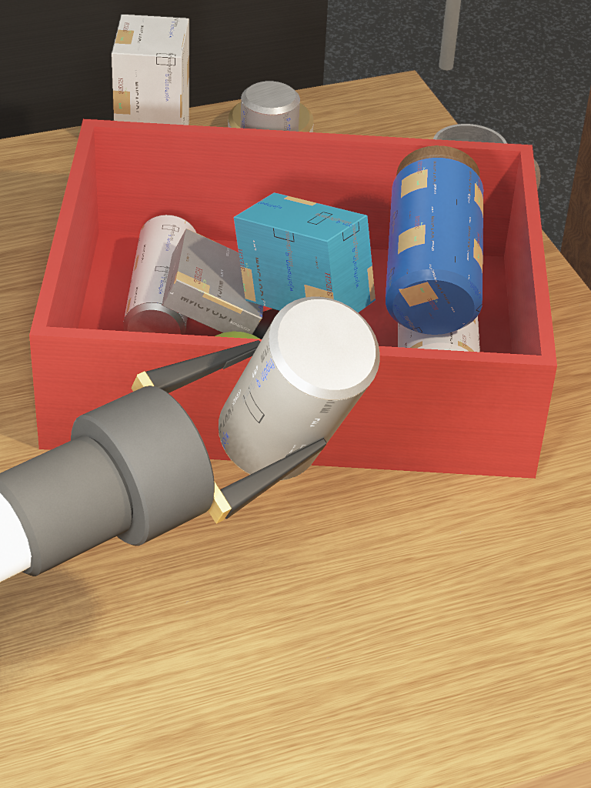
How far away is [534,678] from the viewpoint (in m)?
1.20

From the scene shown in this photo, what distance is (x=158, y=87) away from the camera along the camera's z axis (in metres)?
1.59

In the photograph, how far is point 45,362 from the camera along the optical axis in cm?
128.6

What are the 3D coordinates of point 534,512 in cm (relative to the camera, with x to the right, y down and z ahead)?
(18.8, 9.3, 131.9)

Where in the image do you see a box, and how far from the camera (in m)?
(151,70), 1.577 m

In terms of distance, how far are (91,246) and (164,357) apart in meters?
0.28

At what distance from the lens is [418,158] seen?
1398mm

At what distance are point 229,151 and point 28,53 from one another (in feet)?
1.78

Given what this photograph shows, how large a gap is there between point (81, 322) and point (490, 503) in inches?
15.66

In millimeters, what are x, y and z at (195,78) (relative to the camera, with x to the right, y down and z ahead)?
(-122, -385, 2047)

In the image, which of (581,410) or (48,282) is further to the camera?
(581,410)

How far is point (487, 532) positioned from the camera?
1.30 meters

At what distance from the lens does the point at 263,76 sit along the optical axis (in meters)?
2.08

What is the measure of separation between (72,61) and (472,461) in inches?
34.29

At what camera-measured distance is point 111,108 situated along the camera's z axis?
203.0 centimetres

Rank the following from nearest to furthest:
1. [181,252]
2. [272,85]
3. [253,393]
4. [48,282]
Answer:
1. [253,393]
2. [48,282]
3. [181,252]
4. [272,85]

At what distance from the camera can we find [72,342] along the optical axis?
127.2 centimetres

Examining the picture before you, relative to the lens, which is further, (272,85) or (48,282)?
(272,85)
